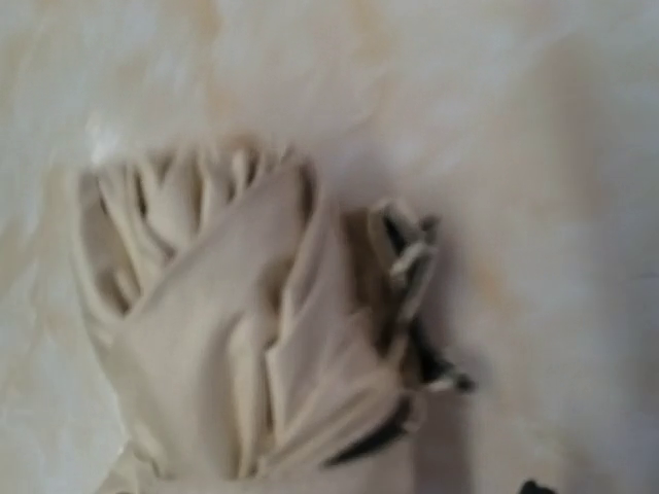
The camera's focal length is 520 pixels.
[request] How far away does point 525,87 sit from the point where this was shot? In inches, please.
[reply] 6.1 in
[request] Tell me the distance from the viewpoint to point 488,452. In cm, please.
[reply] 13.7 cm
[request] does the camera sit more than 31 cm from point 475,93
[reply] No
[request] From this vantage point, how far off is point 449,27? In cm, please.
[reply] 16.2 cm
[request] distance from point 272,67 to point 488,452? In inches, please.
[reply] 5.2 in
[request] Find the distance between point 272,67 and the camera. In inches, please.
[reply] 6.4 in
